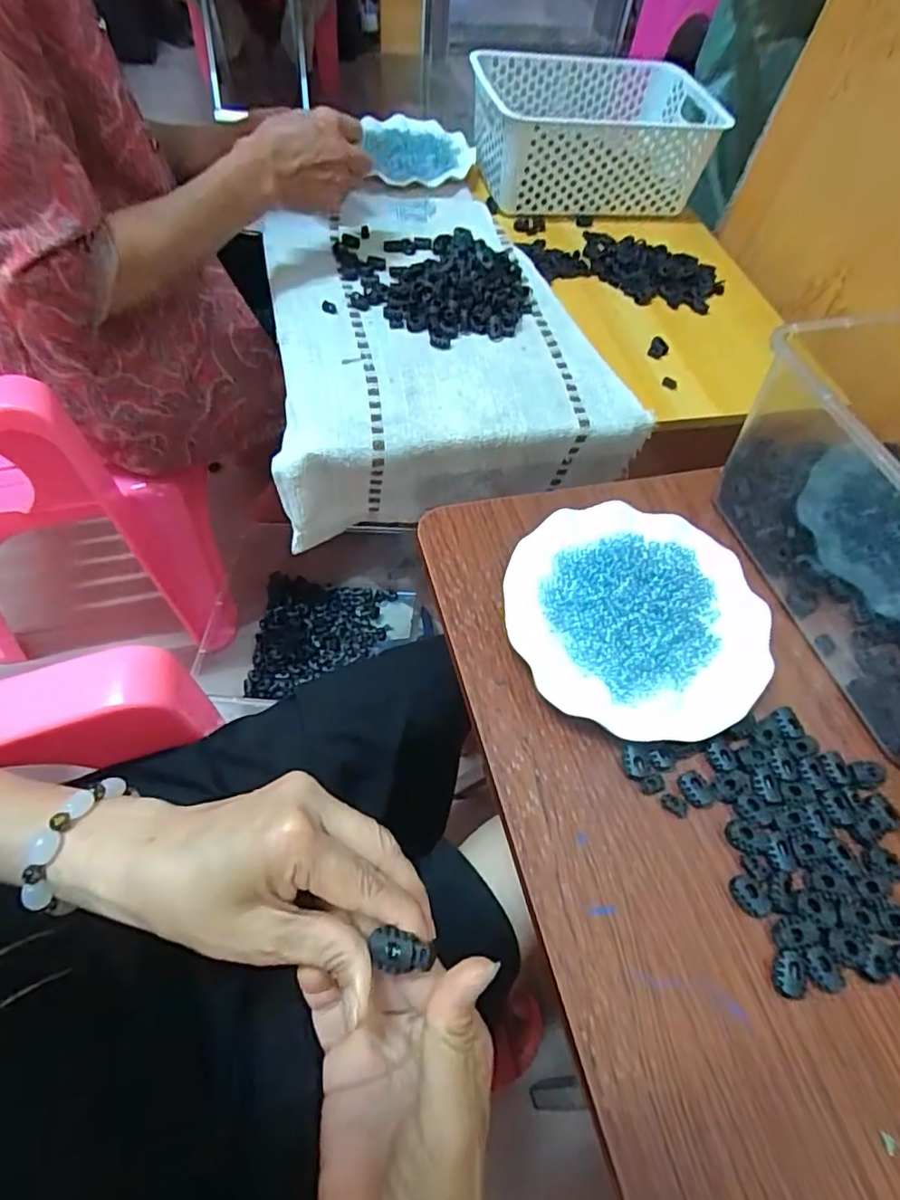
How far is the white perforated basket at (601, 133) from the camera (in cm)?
80.9
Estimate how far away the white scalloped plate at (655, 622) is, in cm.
42.1
